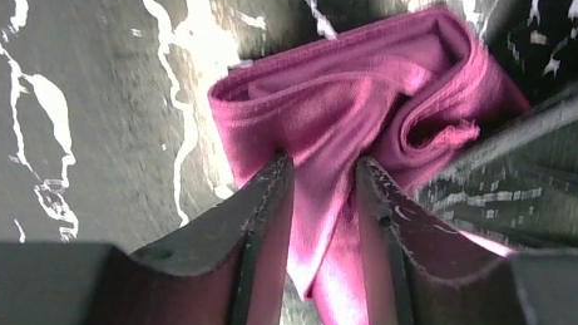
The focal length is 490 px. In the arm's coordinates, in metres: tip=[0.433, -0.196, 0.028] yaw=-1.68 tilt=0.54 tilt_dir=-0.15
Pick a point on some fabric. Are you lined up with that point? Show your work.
Fabric: pixel (401, 90)
Spot straight below the gripper: (324, 166)
Offset right in the picture ≈ 0.022 m
Offset up in the picture ≈ 0.025 m
Picture right, in the arm's axes = (cos(yaw), sin(yaw)) = (cos(-1.68), sin(-1.68)) = (-0.109, -0.994)
Picture up, in the arm's axes = (-sin(yaw), cos(yaw)) = (0.994, -0.109)
Move = offset right · picture right + offset up · picture up = 0.022 · (-0.109, -0.994) + 0.025 · (0.994, -0.109) = (0.022, -0.025) m
New position = tip + move = (0.433, -0.196) + (0.022, -0.025) = (0.455, -0.221) m
Distance to move = √(0.022² + (-0.025)²) = 0.033 m
Lined up (within 0.02 m)? 0.033 ≥ 0.02, so no
